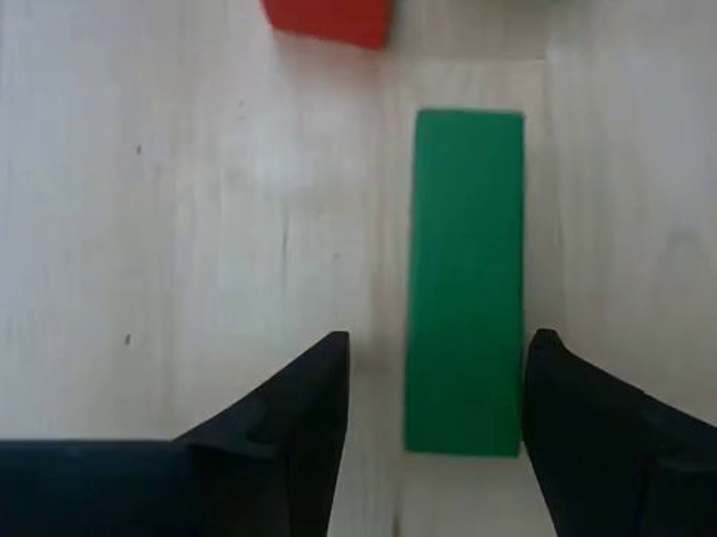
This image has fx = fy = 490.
(1) How big is the green rectangular wooden bar along its longest side?
Solution: I make the green rectangular wooden bar about 7.1 cm.
(2) What is the direct line distance between the green rectangular wooden bar at pixel (466, 318) and the red wooden block at pixel (341, 27)?
Solution: It's about 7.4 cm.
(3) Width of the green rectangular wooden bar please.
Solution: It measures about 2.3 cm.
(4) Along the viewing direction, how far away is the green rectangular wooden bar?
Solution: The camera is 9.8 cm from the green rectangular wooden bar.
(5) Range to the red wooden block?
Solution: Estimated at 11.4 cm.
